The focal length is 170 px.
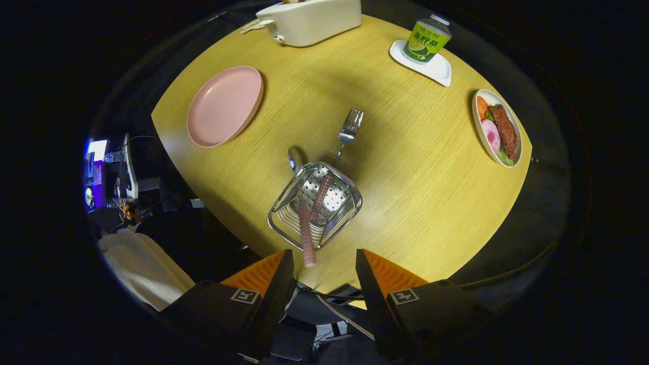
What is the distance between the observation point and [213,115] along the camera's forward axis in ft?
0.834

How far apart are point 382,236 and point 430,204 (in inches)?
4.05

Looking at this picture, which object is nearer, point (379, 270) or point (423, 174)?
point (379, 270)

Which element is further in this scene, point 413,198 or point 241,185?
point 241,185

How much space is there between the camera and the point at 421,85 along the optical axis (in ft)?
0.698

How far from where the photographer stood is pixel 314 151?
0.254m

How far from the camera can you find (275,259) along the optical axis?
0.118m

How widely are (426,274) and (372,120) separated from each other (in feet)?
1.186

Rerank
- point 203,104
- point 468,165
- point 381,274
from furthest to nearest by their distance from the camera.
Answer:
point 203,104 → point 468,165 → point 381,274

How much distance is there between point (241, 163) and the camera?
270mm

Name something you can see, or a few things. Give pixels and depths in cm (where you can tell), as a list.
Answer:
- pink plate (224, 106): 24.9 cm
- white coaster (442, 69)
- wire cutlery holder (316, 205)
- wooden table (405, 167): 24.0 cm
- cream box-shaped appliance (311, 21)
- green bottle (426, 39)

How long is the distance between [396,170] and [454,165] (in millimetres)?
116

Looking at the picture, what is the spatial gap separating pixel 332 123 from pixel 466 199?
0.287 metres

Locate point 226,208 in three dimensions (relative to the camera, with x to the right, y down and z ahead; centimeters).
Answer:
(-21.1, 4.4, 29.3)

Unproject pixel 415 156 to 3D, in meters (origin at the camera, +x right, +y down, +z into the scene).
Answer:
(0.136, -0.059, 0.235)

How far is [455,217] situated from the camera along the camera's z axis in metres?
0.240

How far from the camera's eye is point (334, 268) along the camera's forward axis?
0.289m

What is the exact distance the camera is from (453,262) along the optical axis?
0.252 m
